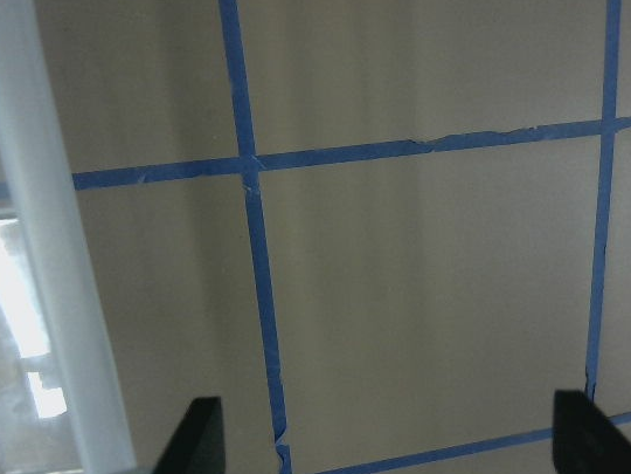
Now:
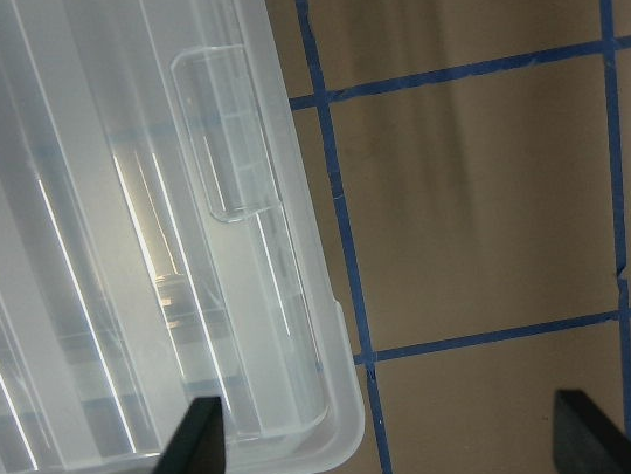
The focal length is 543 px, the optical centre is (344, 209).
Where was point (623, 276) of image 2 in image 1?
[283, 441]
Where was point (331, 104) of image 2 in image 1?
out of view
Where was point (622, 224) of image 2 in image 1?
[278, 381]
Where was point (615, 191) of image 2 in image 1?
[267, 343]
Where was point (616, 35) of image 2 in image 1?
[256, 153]
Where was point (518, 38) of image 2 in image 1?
[116, 146]
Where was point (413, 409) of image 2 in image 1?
out of view
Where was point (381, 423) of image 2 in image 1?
out of view
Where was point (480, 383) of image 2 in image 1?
out of view
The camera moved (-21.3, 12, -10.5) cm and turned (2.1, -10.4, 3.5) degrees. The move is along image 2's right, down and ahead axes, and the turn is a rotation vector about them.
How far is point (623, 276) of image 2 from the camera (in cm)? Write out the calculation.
Match in image 1: (283, 441)
Lens distortion: small
Corrected for the turn = (283, 441) rotated by (-2.1, 10.4, -3.5) degrees = (397, 465)
Disparity in x = 397 - 623 = -226 px
Pixels from centre = 397 - 344 = 53 px
Depth = (focal length * move right - pixels from centre * move ahead) / disparity = (543 * (-21.3) - 53 * (-10.5)) / (-226) = (-11565.9 - (-556.5)) / (-226) = -11009.4 / (-226) = 48.7 cm
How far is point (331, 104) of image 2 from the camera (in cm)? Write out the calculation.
Match in image 1: out of view, so can't triangulate
Estimated depth ~ 44.6 cm
